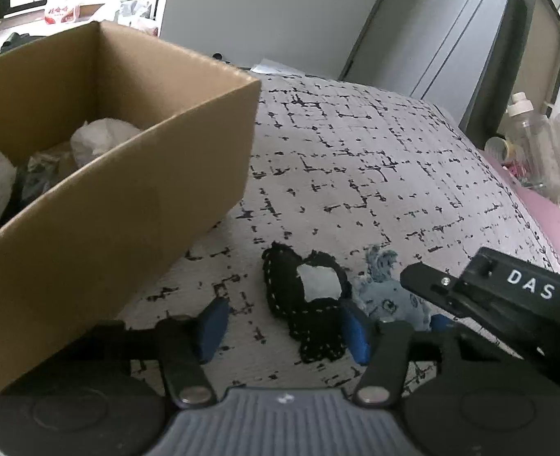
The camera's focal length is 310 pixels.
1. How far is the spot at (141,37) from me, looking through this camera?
0.146 meters.
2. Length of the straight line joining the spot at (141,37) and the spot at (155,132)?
0.113 meters.
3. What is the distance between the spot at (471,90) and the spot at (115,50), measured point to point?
1.094 meters.
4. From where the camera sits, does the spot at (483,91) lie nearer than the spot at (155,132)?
No.
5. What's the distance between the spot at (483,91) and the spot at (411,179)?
0.404 meters.
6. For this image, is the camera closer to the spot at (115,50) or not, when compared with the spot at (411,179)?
Yes.
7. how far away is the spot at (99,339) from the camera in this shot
0.078 meters.
